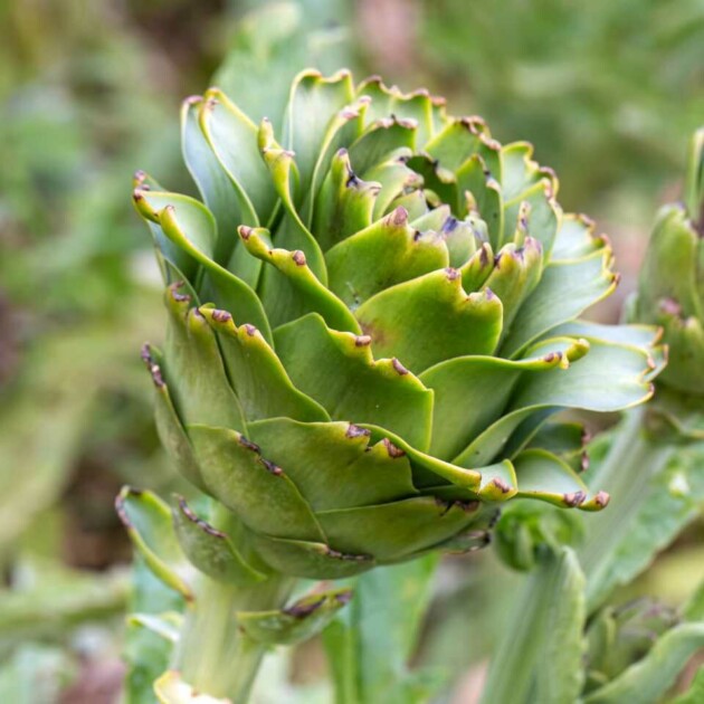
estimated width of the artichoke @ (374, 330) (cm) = 10
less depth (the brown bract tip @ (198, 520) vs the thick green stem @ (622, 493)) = brown bract tip
